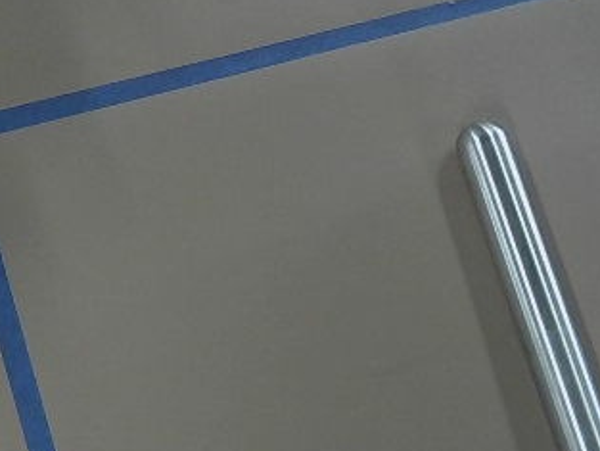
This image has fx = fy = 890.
Measured in 3D, the distance from point (163,427) to point (104,425) is 1 inch.
Looking through the camera, point (104,425) is about 15 inches away.
From the look of it, point (207,375) is 15 inches from the camera.
Relative to the camera, point (163,427) sits at a depth of 15 inches.
Measured from the camera, point (115,192) is 15 inches away.
Point (246,167) lies at roughly 16 inches from the camera.
